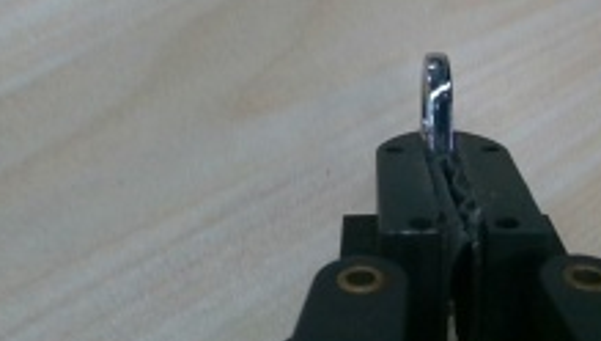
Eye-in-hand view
I need the actual distance from the point at 28,72 to the point at 503,48, not the on-screen one. Report lengths in millimeters. Answer in a sentence.
Taking depth into account, the point at 28,72 and the point at 503,48 are 106 millimetres apart.
dist the point at 561,56 to the point at 286,149, in millimeters? Answer in a sentence.
As the crow flies, the point at 561,56 to the point at 286,149 is 69 millimetres.
Which of the point at 28,72 and the point at 113,312 is at the front, depth-wise? Answer in a sentence.
Between the point at 28,72 and the point at 113,312, the lens is nearest to the point at 113,312.
what's the real distance the point at 168,119 to the point at 316,221
Report lengths in millimeters. Answer in a sentence.
distance from the point at 168,119 to the point at 316,221 is roughly 39 millimetres
Less than 50 millimetres from the camera: is that where the point at 168,119 is?
Nope
Depth of the point at 316,221 from the viewer, in millimeters? Answer in a sentence.
The point at 316,221 has a depth from the camera of 121 millimetres.
